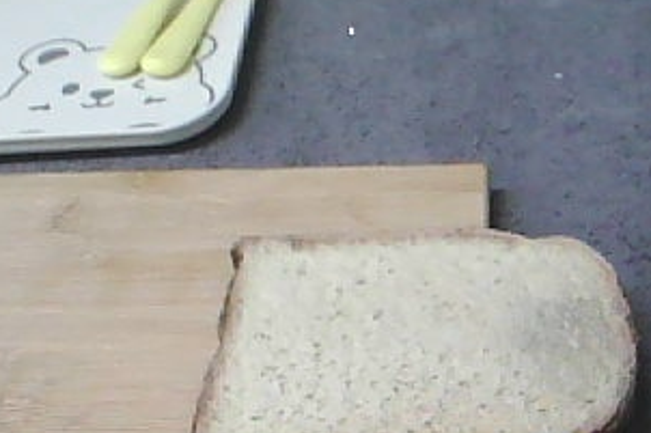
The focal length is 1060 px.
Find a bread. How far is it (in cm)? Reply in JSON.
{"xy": [425, 362], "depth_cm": 33.5}
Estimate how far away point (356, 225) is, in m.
0.413
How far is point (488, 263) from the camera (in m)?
0.364
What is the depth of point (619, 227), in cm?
42.3
